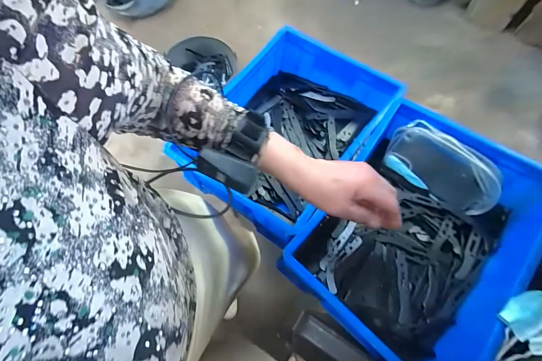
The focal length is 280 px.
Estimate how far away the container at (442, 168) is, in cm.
54.6
